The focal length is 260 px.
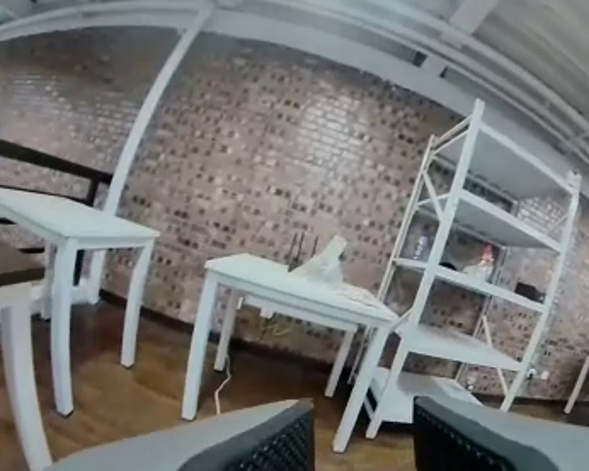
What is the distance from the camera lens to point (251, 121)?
1924 mm

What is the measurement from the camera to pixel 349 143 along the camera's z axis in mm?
1852

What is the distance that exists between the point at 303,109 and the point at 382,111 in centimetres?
59.0

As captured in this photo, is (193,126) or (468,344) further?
(193,126)

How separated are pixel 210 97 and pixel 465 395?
117.80 inches

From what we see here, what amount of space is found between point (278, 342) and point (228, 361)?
0.378 metres

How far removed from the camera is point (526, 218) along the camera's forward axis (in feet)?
5.585

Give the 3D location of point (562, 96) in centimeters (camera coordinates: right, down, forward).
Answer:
(226.3, -140.5, 141.6)

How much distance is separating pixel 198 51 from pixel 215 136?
2.756 feet

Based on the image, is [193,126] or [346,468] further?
[193,126]

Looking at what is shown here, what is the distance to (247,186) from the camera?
190.2cm

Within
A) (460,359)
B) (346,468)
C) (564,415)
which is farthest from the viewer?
(564,415)

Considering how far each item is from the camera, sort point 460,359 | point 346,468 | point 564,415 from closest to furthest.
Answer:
point 346,468, point 460,359, point 564,415

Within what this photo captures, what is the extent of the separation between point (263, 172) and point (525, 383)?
3.095m

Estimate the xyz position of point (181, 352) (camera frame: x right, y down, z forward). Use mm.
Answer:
(-765, 731, 1588)

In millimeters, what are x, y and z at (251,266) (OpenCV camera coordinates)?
(-202, 139, 1217)

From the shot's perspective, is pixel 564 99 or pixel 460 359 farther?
pixel 564 99

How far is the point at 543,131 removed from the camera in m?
1.695

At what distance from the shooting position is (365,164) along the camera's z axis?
1.836m

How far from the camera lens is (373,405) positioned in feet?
4.165

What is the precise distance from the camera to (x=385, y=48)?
185.3 cm

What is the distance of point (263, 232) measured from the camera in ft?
6.168

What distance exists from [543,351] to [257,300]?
274.7 centimetres
